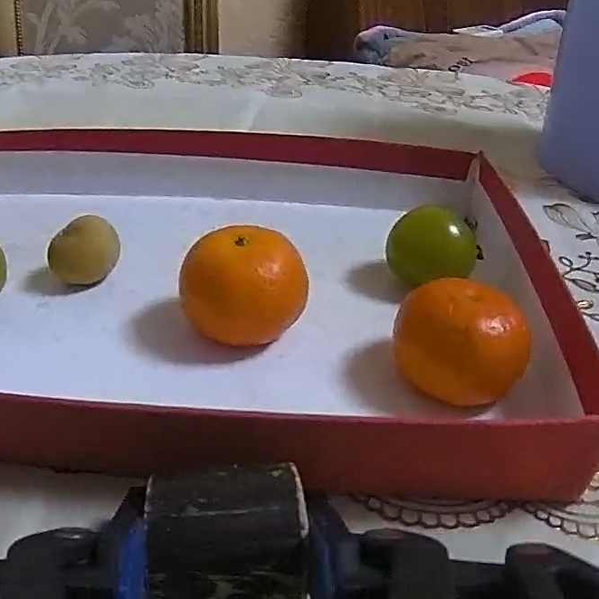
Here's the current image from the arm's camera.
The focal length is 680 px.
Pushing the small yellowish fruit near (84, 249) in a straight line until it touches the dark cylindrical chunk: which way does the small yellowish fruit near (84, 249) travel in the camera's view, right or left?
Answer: Right.
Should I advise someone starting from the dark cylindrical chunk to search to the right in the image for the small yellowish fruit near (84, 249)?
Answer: No.
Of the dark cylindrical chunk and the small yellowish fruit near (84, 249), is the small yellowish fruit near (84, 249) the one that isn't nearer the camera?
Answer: Yes.
